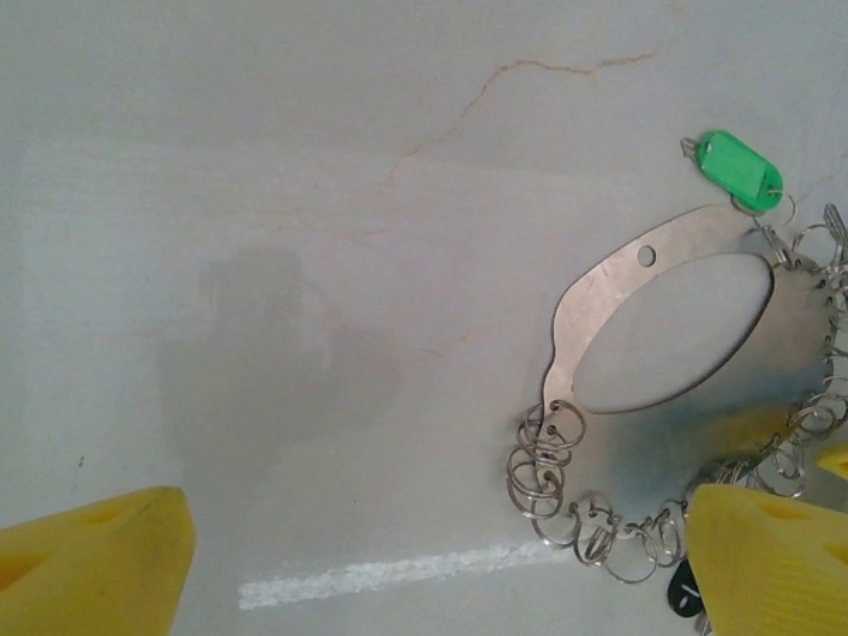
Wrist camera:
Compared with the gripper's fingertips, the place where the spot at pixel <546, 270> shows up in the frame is higher.
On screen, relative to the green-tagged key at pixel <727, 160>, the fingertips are lower.
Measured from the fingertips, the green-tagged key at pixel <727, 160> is 0.22 m away.
